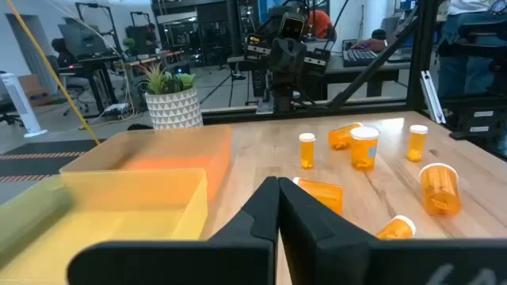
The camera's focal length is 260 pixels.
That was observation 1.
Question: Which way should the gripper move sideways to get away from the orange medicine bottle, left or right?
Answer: Left.

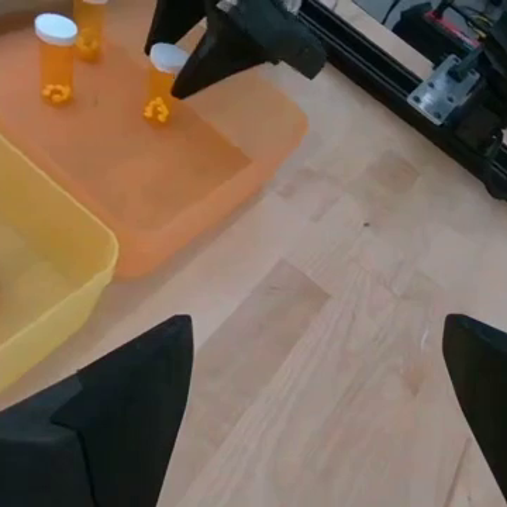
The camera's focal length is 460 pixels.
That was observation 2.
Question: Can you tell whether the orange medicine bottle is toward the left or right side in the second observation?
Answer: Left.

